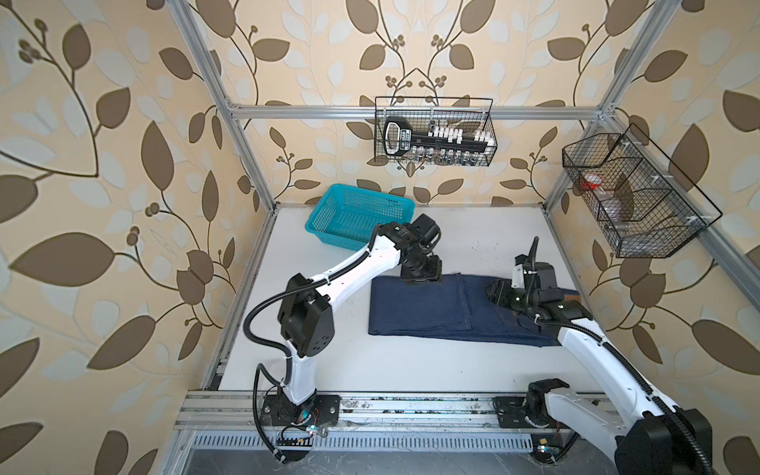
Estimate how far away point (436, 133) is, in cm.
83.7
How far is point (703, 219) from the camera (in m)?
0.620
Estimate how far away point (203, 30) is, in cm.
77.9
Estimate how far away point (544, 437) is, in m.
0.727
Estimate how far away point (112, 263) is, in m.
0.576
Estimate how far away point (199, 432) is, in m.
0.729
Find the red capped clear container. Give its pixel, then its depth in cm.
(593, 181), 82.3 cm
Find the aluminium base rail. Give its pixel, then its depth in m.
(209, 422), 0.739 m
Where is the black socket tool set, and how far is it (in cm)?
(434, 144), 86.0 cm
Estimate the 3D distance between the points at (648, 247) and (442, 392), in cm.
60.8
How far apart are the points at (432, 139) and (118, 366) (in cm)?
90.2
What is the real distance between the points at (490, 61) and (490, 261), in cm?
63.6
